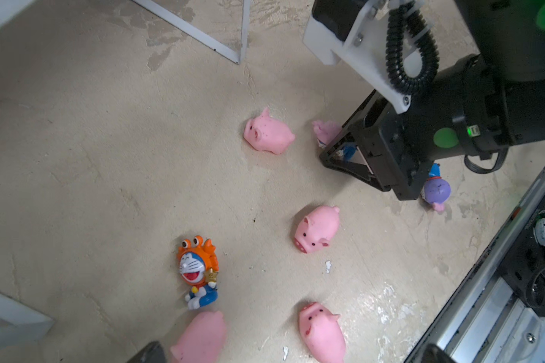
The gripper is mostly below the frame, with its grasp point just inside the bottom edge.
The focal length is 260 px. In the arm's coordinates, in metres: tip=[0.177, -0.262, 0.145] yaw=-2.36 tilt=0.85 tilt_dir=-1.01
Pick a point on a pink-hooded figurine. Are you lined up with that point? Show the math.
Pink-hooded figurine: at (326, 130)
Where the gripper would land if it went straight down: (256, 335)
Error right in the picture: about 0.069 m
Error up in the picture: about 0.198 m
Picture right, in the arm's axes = (cos(yaw), sin(yaw)) = (cos(-2.36), sin(-2.36)) = (-0.710, -0.704)
Picture up, in the arm's axes = (-sin(yaw), cos(yaw)) = (0.704, -0.710)
Move = error right * picture right + error up * picture up = 0.069 * (-0.710, -0.704) + 0.198 * (0.704, -0.710) = (0.090, -0.189) m
Target = tip + move = (0.177, -0.262) + (0.090, -0.189) = (0.267, -0.451) m
Length of the move = sqrt(0.090^2 + (-0.189)^2) = 0.209 m
Lined up (within 0.02 m)? 0.209 >= 0.02, so no
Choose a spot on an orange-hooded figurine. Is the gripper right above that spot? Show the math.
Orange-hooded figurine: at (199, 269)
Where the gripper would land if it went straight down: (256, 335)
Error right in the picture: about -0.048 m
Error up in the picture: about 0.046 m
Picture right, in the arm's axes = (cos(yaw), sin(yaw)) = (cos(-2.36), sin(-2.36)) = (-0.710, -0.704)
Picture up, in the arm's axes = (-sin(yaw), cos(yaw)) = (0.704, -0.710)
Move = error right * picture right + error up * picture up = -0.048 * (-0.710, -0.704) + 0.046 * (0.704, -0.710) = (0.066, 0.001) m
Target = tip + move = (0.177, -0.262) + (0.066, 0.001) = (0.243, -0.261) m
Length of the move = sqrt(0.066^2 + 0.001^2) = 0.066 m
Lined up (within 0.02 m)? 0.066 >= 0.02, so no
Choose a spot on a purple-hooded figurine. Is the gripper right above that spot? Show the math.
Purple-hooded figurine: at (436, 187)
Where the gripper would land if it went straight down: (256, 335)
Error right in the picture: about 0.186 m
Error up in the picture: about 0.135 m
Picture right, in the arm's axes = (cos(yaw), sin(yaw)) = (cos(-2.36), sin(-2.36)) = (-0.710, -0.704)
Picture up, in the arm's axes = (-sin(yaw), cos(yaw)) = (0.704, -0.710)
Move = error right * picture right + error up * picture up = 0.186 * (-0.710, -0.704) + 0.135 * (0.704, -0.710) = (-0.037, -0.227) m
Target = tip + move = (0.177, -0.262) + (-0.037, -0.227) = (0.140, -0.489) m
Length of the move = sqrt((-0.037)^2 + (-0.227)^2) = 0.230 m
Lined up (within 0.02 m)? 0.230 >= 0.02, so no
